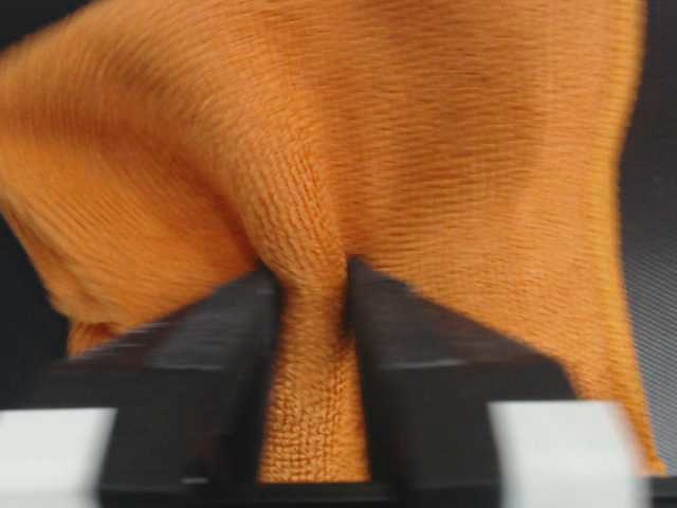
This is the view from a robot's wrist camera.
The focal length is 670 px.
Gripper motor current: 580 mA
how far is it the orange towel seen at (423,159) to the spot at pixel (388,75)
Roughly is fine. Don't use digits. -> two centimetres
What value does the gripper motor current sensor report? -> 580 mA
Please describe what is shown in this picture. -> The picture shows an orange cloth, partly folded, between the two dark fingers of a gripper, with dark surfaces around it.
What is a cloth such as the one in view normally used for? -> It is normally used for wiping, cleaning or drying.
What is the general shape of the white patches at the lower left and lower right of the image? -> Roughly rectangular
